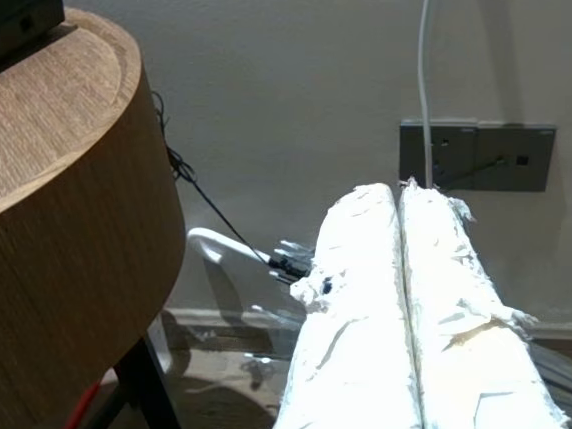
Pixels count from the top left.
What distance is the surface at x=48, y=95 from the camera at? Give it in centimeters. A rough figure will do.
Maybe 45 cm.
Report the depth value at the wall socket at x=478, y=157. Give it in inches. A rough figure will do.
Estimated at 29 in.
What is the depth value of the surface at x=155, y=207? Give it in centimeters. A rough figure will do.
The depth is 46 cm.
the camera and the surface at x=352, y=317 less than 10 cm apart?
Yes
